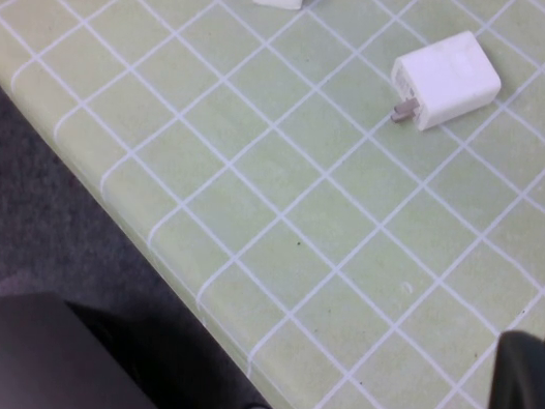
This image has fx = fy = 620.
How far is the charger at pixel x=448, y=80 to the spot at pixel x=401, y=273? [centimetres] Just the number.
12.2
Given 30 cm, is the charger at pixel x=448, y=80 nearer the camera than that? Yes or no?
no
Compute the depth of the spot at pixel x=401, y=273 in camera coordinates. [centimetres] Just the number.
37.4
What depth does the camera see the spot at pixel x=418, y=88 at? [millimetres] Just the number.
383
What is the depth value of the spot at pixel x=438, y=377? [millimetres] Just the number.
355
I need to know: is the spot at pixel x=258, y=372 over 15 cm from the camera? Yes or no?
yes
